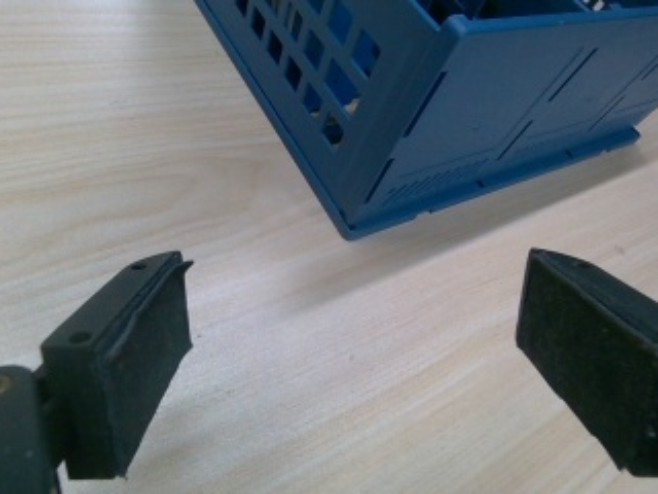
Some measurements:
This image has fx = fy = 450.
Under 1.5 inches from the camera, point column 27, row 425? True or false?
False.
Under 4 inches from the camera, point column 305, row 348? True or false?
False.
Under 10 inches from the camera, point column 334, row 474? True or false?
True.
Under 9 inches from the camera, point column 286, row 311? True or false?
True.
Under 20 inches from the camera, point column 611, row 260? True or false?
True.
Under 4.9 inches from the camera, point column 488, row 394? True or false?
False.
